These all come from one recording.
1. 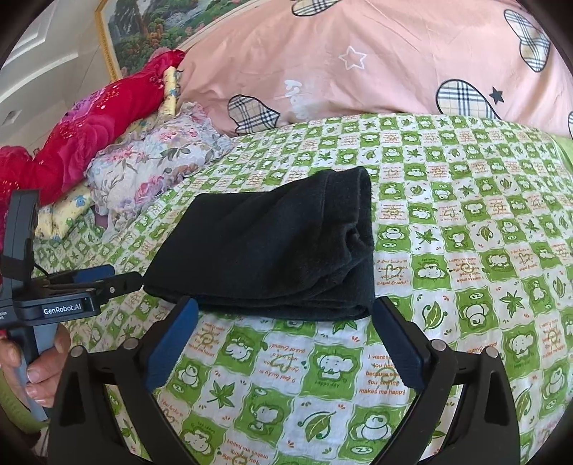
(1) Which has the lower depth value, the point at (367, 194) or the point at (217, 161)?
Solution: the point at (367, 194)
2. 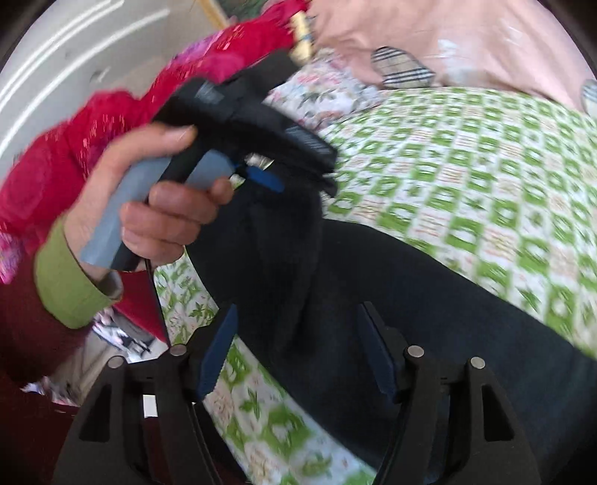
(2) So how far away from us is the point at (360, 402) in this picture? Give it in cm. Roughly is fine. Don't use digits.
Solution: twelve centimetres
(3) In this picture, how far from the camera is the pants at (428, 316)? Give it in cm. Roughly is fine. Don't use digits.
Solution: fourteen centimetres
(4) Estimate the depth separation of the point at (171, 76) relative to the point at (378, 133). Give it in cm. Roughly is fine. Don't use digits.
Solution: seven centimetres
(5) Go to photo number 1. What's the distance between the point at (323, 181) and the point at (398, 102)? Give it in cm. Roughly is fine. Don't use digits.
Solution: thirty-eight centimetres
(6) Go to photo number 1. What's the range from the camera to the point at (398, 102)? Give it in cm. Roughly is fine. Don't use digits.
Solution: thirty-seven centimetres
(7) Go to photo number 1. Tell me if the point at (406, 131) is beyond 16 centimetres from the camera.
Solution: yes
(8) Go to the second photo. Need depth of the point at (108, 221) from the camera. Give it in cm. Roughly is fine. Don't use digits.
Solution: eleven centimetres
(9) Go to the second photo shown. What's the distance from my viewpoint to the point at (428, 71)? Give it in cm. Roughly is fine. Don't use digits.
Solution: thirty-four centimetres
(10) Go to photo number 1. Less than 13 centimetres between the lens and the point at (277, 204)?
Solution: no
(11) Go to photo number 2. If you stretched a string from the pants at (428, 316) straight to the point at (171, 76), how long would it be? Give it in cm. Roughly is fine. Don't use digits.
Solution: seventy-six centimetres
